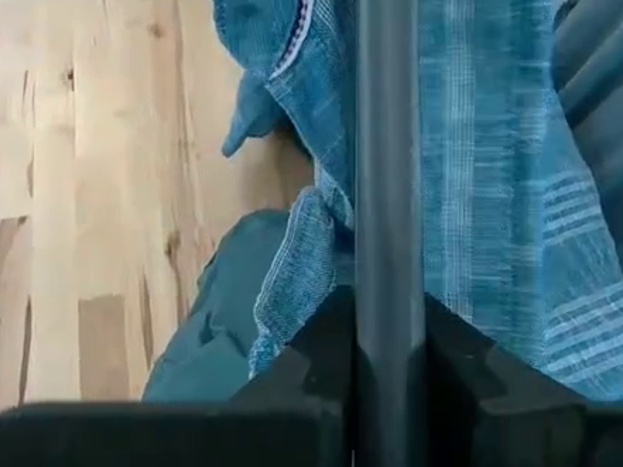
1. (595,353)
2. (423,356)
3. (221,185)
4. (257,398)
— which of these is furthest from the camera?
(221,185)

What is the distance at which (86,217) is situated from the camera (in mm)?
506

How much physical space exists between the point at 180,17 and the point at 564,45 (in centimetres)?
48.7

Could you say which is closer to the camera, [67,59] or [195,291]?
[195,291]

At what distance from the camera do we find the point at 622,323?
0.446 meters

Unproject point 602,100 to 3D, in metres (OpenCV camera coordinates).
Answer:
(0.337, -0.154, 0.505)

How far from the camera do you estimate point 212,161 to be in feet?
1.755

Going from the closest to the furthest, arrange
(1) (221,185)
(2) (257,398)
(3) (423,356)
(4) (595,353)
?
(2) (257,398)
(3) (423,356)
(4) (595,353)
(1) (221,185)

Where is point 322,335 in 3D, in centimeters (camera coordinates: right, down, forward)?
(0.2, 1.7, 7.8)

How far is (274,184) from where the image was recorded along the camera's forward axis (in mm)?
527

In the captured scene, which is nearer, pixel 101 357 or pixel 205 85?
pixel 101 357

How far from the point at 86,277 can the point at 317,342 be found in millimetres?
470

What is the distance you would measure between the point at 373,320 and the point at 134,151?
51.5cm

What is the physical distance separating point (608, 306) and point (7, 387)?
597mm

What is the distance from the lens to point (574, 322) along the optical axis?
44.7 cm

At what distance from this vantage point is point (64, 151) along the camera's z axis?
0.532 meters

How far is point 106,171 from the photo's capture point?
526 millimetres

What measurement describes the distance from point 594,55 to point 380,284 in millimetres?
561

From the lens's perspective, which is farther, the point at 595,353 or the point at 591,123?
the point at 591,123

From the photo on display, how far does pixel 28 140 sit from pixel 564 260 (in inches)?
24.19

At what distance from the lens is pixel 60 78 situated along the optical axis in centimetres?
56.6

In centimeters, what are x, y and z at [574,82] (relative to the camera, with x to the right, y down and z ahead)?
(31.5, -18.1, 52.4)

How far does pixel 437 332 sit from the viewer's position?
80 millimetres
